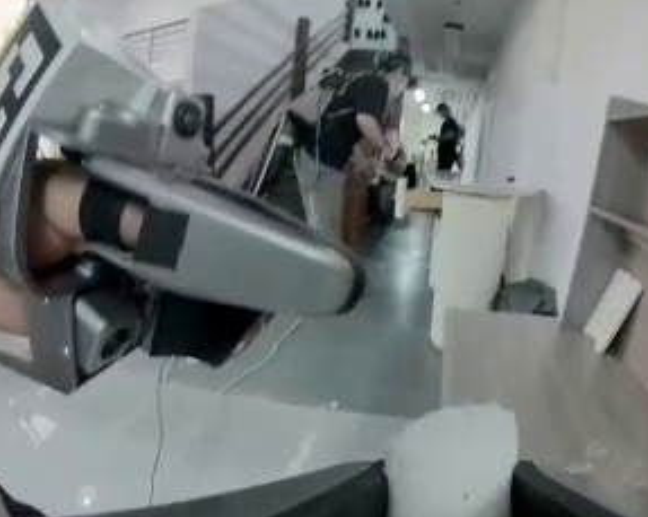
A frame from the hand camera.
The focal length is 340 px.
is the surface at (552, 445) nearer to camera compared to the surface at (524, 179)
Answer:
yes
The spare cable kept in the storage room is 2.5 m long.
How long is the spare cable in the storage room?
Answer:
The spare cable is 2.5 m long.
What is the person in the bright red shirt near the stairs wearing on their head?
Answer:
The shirt is black, not red; they seem to have a cap on.
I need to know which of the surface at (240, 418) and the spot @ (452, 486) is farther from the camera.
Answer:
surface at (240, 418)
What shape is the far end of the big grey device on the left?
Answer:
It is rounded.
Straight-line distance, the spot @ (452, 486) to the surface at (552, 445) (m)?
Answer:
0.5
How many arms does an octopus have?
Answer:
An octopus has eight arms.
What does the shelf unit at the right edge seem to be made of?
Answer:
It seems to be made of wood or a wood-like board.
